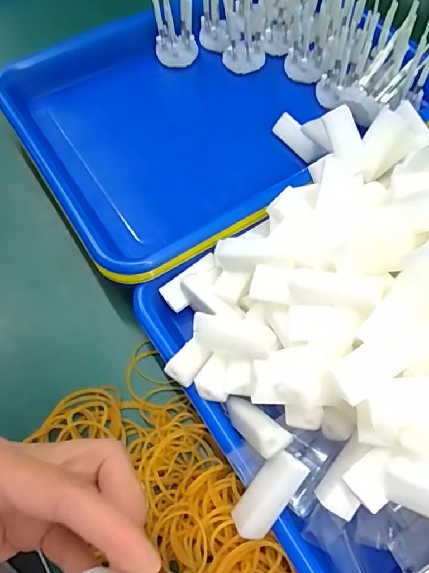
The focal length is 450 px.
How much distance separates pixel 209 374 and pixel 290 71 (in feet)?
1.013

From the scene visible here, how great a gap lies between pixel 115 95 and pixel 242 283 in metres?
0.249

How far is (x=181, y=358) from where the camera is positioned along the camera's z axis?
0.842ft

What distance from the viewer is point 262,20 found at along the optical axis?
0.431 m

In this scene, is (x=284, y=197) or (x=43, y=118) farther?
(x=43, y=118)

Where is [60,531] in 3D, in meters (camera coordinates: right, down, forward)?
(-0.069, 0.111, 0.196)

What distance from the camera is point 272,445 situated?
8.54 inches

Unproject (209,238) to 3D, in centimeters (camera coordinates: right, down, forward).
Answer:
(-0.3, -3.1, 30.5)

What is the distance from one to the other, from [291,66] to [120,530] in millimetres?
405

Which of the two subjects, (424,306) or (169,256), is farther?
(169,256)

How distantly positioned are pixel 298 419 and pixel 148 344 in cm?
12.9

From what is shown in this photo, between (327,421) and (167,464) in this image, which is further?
(167,464)

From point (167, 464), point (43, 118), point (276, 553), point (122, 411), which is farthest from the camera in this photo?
point (43, 118)

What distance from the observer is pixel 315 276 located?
23.3 cm

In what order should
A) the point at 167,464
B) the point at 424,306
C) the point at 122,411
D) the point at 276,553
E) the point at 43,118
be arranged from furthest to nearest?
1. the point at 43,118
2. the point at 122,411
3. the point at 167,464
4. the point at 276,553
5. the point at 424,306

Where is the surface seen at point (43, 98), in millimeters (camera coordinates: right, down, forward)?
(-153, -167, 416)

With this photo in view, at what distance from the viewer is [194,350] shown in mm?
257

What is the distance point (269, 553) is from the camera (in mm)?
228

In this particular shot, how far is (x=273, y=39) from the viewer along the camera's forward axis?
1.429 ft

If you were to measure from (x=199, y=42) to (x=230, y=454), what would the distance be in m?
0.383

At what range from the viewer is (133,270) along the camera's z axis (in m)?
0.294

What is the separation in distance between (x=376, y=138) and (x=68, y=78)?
28.2cm

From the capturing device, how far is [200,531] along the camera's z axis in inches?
8.83
